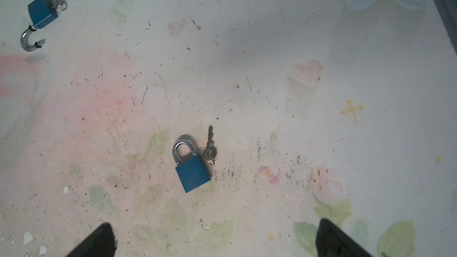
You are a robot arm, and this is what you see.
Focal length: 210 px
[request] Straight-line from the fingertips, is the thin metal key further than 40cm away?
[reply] Nope.
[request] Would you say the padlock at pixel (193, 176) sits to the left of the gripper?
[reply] Yep.
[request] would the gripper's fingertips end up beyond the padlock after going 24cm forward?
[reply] Yep.
